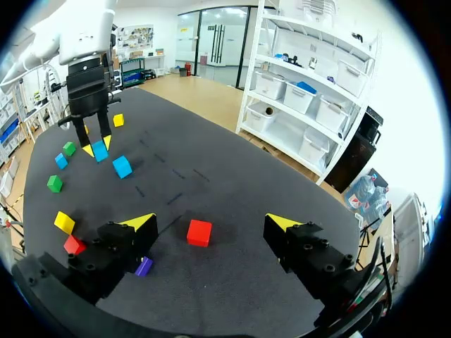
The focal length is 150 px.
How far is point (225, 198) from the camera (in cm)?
26.8
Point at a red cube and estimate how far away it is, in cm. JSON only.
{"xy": [199, 232], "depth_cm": 18.8}
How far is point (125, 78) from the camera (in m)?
2.39
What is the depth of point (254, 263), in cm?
18.6
